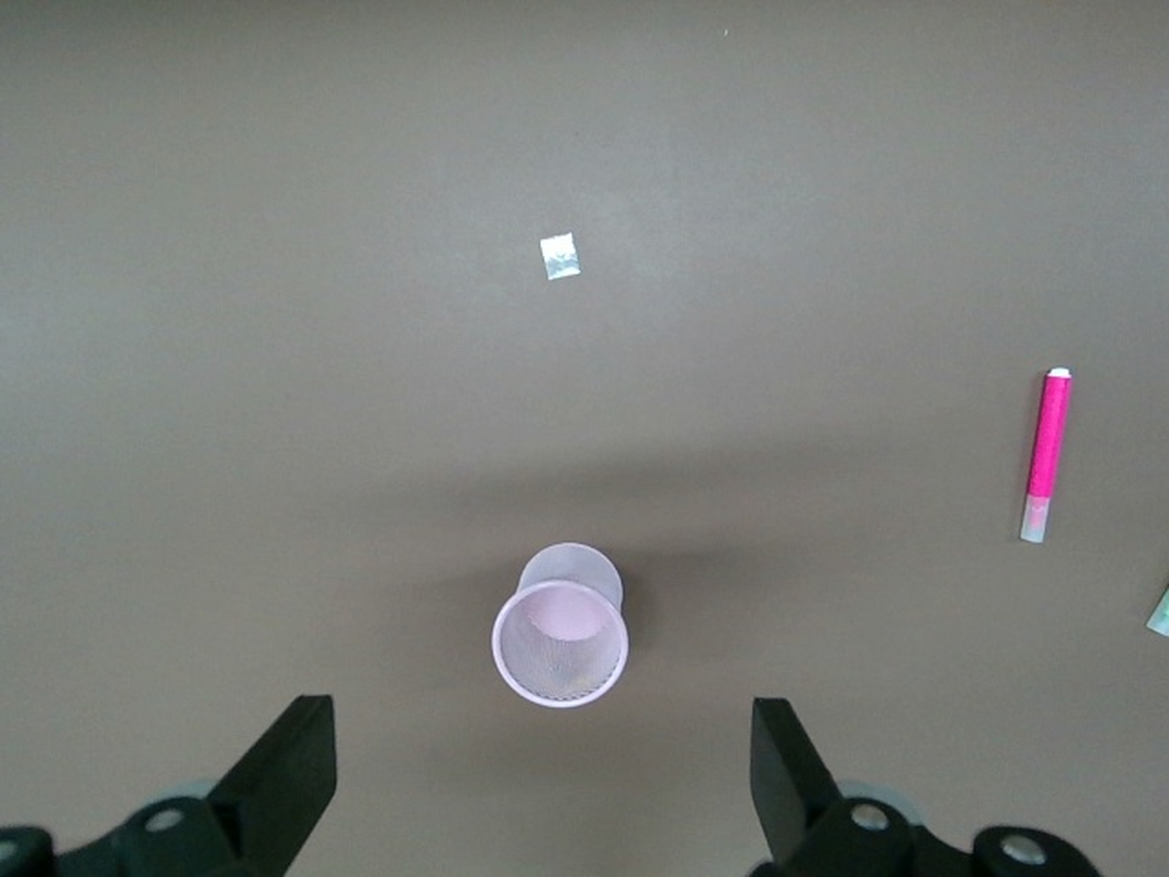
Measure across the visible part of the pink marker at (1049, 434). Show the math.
Real size ≈ 13.3 cm
Edge pixels: (1032, 542), (1061, 367)
Size in pixels = √((1061 - 1032)² + (542 - 367)²) = 177 px
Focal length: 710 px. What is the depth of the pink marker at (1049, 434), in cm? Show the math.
Distance = focal length · real size / size in pixels = 710 · 13.3 / 177 = 53.4 cm
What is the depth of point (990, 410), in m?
0.526
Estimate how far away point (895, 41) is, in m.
0.487
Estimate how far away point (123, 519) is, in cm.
56.6
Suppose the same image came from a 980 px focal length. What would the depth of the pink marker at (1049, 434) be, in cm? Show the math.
Distance = focal length · real size / size in pixels = 980 · 13.3 / 177 = 73.6 cm
